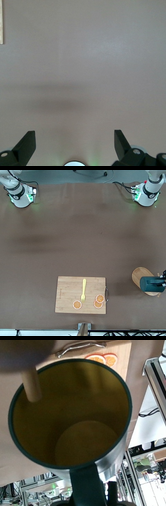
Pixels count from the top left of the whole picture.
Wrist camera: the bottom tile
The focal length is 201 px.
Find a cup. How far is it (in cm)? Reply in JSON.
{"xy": [71, 421], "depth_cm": 20.4}
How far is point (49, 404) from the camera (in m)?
0.169
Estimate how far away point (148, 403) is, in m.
0.907
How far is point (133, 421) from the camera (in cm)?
107.9
